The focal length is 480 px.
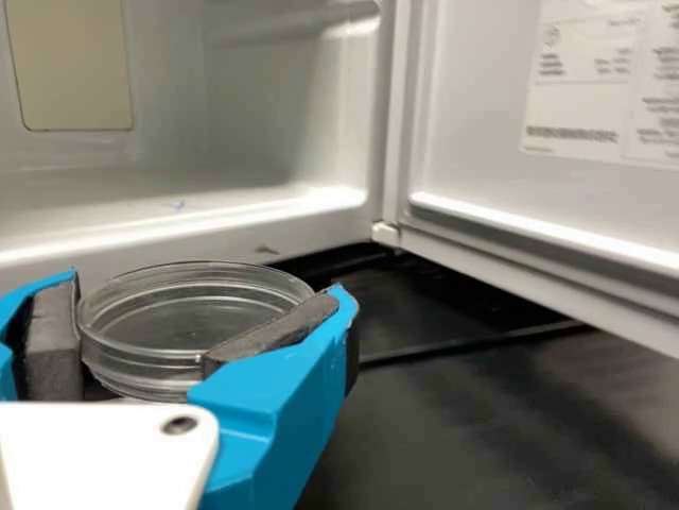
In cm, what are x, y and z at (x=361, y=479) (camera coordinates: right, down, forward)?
(1.0, 9.3, 19.5)

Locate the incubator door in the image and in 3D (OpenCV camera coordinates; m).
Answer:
(552,138), at (0.114, -0.059, 0.253)

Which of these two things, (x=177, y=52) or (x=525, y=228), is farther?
(x=177, y=52)

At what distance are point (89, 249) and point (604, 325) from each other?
0.27 meters

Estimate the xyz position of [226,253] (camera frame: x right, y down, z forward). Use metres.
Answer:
(-0.071, 0.001, 0.311)

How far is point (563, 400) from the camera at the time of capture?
0.25 m

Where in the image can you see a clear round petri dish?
[180, 323]

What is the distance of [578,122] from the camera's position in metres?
0.24

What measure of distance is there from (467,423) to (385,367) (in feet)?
0.20

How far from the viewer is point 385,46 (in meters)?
0.35

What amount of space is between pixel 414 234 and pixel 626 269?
16.0 centimetres

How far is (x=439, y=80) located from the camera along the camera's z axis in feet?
1.04

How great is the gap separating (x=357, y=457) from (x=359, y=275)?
0.755 ft

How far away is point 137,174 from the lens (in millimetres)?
481

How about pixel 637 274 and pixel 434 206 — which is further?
pixel 434 206

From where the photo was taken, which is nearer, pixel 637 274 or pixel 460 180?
pixel 637 274

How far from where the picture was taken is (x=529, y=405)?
24.4 cm

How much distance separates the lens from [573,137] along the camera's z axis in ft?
0.80

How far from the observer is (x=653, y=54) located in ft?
0.67
